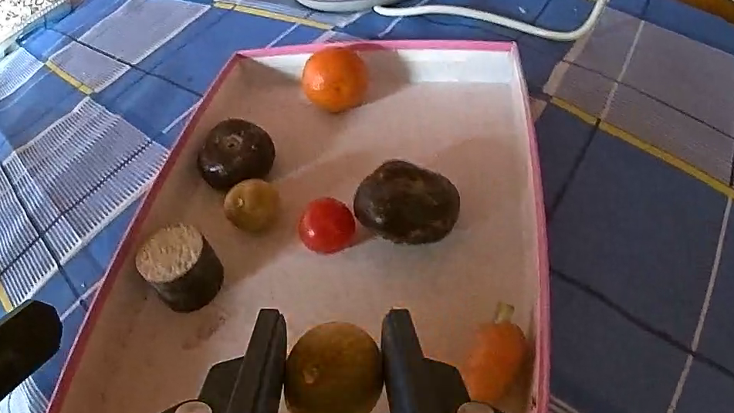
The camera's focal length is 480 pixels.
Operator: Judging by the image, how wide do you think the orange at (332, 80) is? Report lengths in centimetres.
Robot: approx. 3.9 centimeters
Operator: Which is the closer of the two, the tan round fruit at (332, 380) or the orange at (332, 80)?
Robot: the tan round fruit
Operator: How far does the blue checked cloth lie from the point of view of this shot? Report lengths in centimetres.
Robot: approx. 22.1 centimeters
